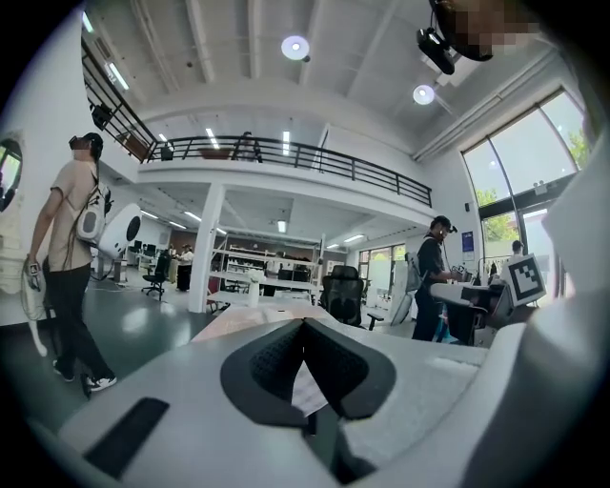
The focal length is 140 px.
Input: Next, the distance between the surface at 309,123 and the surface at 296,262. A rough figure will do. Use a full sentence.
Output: The distance separating the surface at 309,123 and the surface at 296,262 is roughly 4.6 m.
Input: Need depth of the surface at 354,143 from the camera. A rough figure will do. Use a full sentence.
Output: Along the camera's viewing axis, the surface at 354,143 is 3.2 m out.
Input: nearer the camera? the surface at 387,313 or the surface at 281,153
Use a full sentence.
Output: In this photo, of the surface at 387,313 and the surface at 281,153, the one closer to the camera is the surface at 281,153.
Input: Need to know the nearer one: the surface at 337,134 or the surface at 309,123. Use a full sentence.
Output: Of the surface at 337,134 and the surface at 309,123, nearest the camera position is the surface at 337,134.
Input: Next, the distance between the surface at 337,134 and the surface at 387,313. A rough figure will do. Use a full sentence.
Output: The estimated distance from the surface at 387,313 to the surface at 337,134 is 5.5 m.
